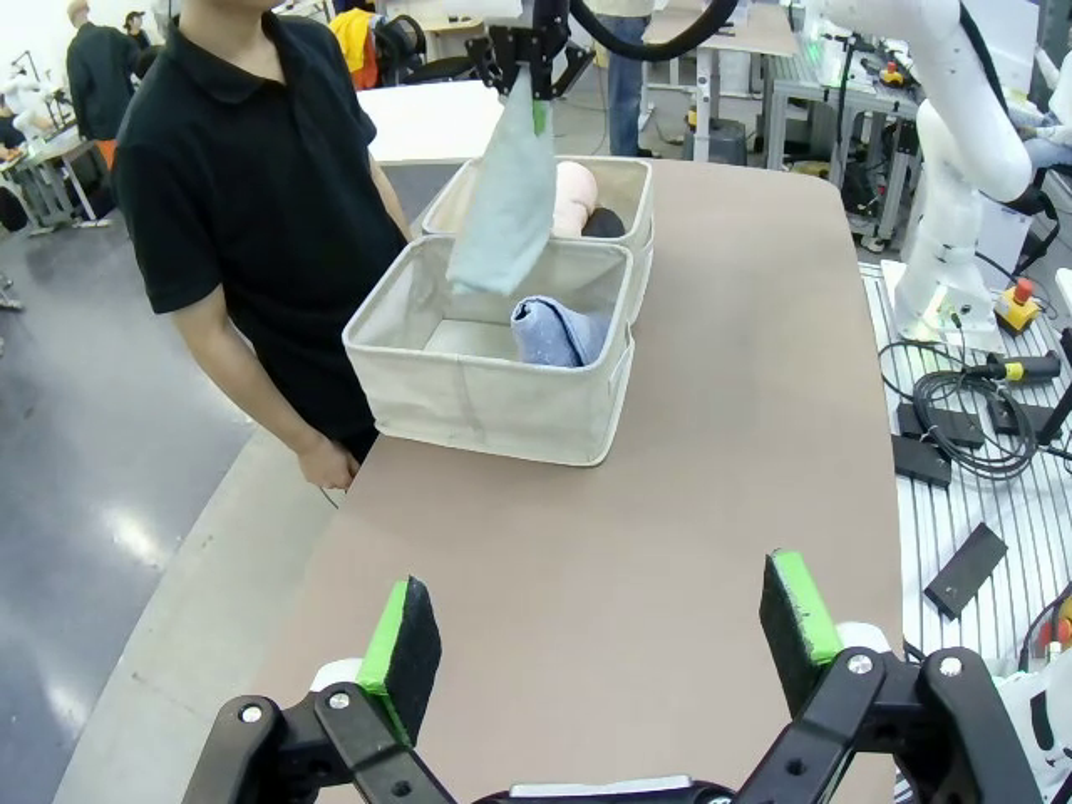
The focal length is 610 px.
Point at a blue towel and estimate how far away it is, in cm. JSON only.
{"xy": [553, 335], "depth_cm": 56.0}
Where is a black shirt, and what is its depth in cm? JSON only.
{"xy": [243, 176], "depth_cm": 61.6}
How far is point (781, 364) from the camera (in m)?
0.719
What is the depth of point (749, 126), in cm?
314.1
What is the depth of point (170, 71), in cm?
51.8
